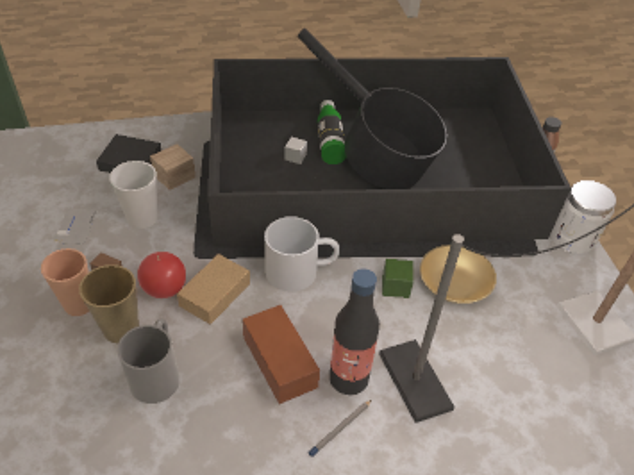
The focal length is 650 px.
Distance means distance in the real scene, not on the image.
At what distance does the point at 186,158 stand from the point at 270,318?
41.0 cm

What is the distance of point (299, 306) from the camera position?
3.466 feet

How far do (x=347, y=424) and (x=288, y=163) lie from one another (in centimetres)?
57.4

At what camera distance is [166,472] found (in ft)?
2.79

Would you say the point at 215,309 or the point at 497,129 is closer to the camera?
the point at 215,309

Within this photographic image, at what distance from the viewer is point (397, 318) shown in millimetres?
1048

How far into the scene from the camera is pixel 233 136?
1346 mm

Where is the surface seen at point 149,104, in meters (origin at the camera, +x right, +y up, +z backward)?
(-0.636, 0.500, -2.504)

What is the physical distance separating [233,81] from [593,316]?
2.691ft

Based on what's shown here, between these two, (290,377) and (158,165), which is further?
(158,165)

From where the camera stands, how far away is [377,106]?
128.0cm

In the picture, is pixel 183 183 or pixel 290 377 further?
pixel 183 183

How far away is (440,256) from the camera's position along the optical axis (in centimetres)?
112.4

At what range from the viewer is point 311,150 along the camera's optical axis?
1325 millimetres

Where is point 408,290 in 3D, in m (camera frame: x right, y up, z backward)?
(0.148, -0.086, -1.062)

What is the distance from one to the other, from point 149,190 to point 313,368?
1.399 ft

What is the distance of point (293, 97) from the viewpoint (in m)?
1.40

